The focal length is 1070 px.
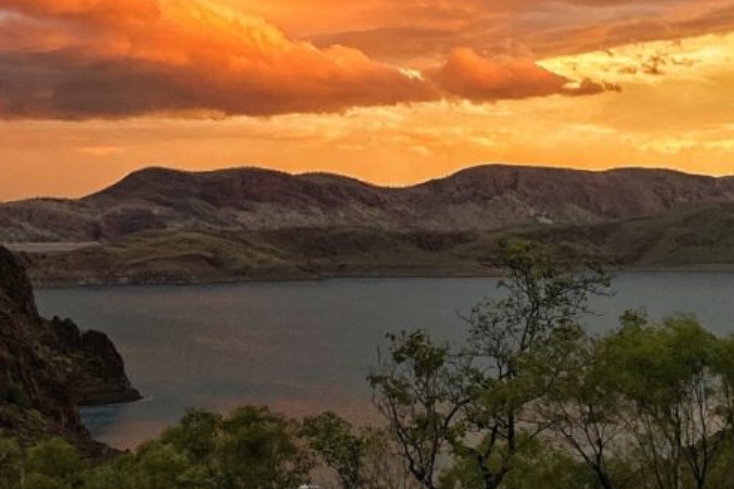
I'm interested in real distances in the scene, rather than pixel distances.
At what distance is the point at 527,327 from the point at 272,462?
11680mm

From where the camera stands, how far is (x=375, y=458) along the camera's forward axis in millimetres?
38985

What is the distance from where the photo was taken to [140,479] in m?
42.1

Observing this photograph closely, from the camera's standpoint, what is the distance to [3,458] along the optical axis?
57.0 metres

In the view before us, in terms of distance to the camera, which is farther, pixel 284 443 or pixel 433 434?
pixel 284 443

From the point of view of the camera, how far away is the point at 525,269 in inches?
1265

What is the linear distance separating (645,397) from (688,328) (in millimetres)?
2345

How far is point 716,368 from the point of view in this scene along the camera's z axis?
31581 millimetres

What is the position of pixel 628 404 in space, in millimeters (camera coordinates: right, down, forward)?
(8028, 4953, 33803)

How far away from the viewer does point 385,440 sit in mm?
40267

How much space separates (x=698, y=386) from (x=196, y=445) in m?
19.1

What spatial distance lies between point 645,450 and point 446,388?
27.1ft

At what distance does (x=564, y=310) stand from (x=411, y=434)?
603cm

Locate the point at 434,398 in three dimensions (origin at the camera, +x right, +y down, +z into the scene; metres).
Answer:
(1.94, 4.50, 31.40)

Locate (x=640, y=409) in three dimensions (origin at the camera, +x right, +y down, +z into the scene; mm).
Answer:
(8188, 4966, 33001)

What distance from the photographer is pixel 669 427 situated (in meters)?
33.4

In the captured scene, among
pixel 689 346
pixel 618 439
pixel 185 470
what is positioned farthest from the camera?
pixel 618 439

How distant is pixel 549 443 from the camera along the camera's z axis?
41.1m

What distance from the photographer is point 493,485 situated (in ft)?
109

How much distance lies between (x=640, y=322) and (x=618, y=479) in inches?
435

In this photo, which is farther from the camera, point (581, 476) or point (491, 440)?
point (581, 476)

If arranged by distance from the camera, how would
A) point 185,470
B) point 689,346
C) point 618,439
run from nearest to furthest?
point 689,346
point 185,470
point 618,439

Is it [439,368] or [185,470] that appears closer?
[439,368]
